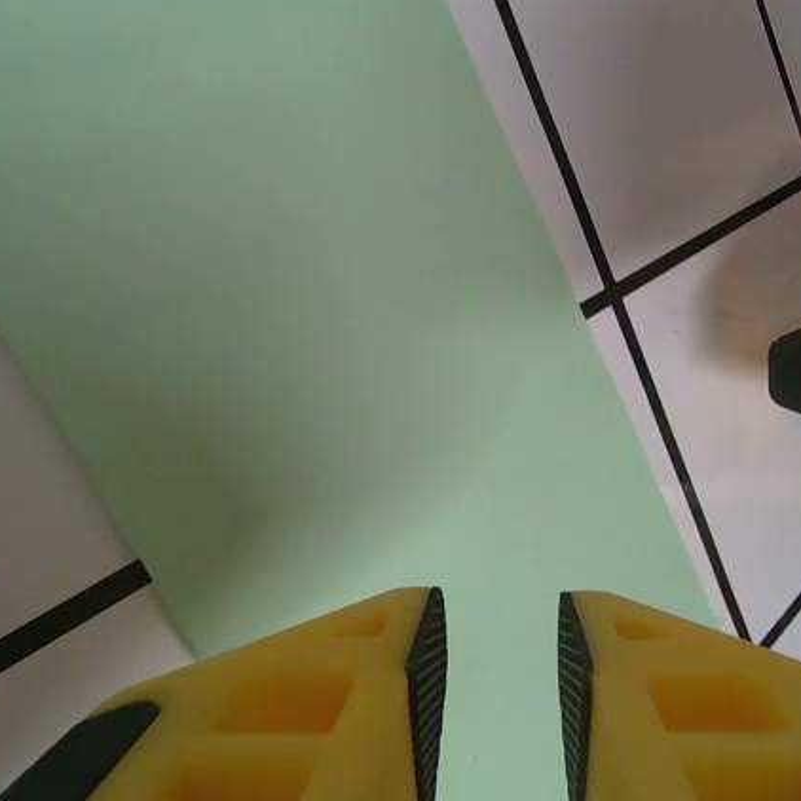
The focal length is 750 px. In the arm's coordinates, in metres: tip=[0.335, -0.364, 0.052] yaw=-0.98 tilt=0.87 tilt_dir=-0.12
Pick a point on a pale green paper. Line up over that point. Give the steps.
Pale green paper: at (194, 128)
Where the gripper would land: (350, 583)
Gap right in the picture ≈ -0.030 m
Gap up in the picture ≈ 0.072 m
Picture right, in the arm's axes = (cos(yaw), sin(yaw)) = (cos(-0.98), sin(-0.98)) = (0.557, -0.830)
Picture up, in the arm's axes = (-sin(yaw), cos(yaw)) = (0.830, 0.557)
Move = gap right × picture right + gap up × picture up = -0.030 × (0.557, -0.830) + 0.072 × (0.830, 0.557) = (0.043, 0.065) m
Goal = tip + move = (0.335, -0.364) + (0.043, 0.065) = (0.378, -0.299) m
Length of the move = √(0.043² + 0.065²) = 0.078 m
Lined up before the move (within 0.02 m)? 0.078 ≥ 0.02, so no
